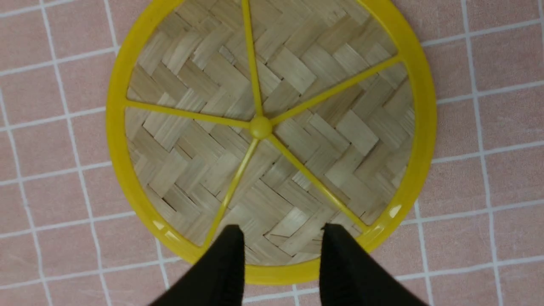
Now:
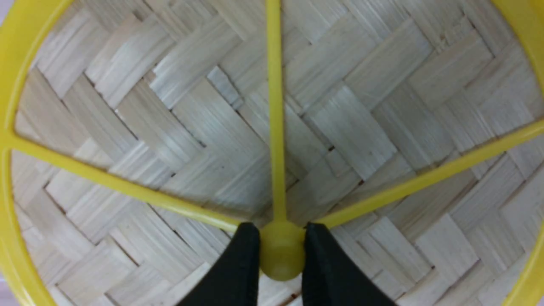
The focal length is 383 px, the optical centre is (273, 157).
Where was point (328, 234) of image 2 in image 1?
on the gripper
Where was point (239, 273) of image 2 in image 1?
on the gripper
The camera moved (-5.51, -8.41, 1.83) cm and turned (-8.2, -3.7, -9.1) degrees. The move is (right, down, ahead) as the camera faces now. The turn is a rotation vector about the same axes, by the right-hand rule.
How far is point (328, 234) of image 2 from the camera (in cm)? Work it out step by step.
Same point in image 1: it moves with the camera, so can't triangulate
Depth ≈ 10.6 cm
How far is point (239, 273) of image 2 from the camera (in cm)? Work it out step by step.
Same point in image 1: it moves with the camera, so can't triangulate
Depth ≈ 8.6 cm
